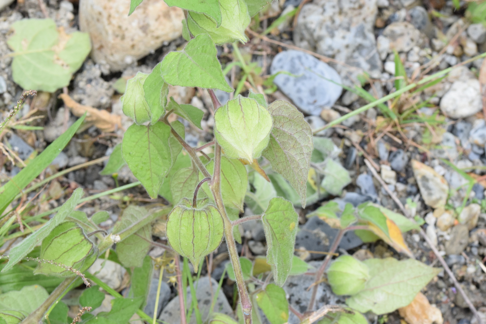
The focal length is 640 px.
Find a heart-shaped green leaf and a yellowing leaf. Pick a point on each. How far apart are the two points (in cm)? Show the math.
Heart-shaped green leaf: pixel (290, 145), depth ≈ 26.6 cm
Yellowing leaf: pixel (280, 237), depth ≈ 27.3 cm
Difference in the image plane ≈ 3.9 cm
Depth difference = 27.3 - 26.6 = 0.7 cm
Distance = sqrt(difference in the image plane^2 + depth difference^2) = sqrt(3.9^2 + 0.7^2) = 4.0 cm
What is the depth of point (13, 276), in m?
0.327
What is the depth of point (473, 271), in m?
0.383
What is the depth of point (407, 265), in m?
0.356
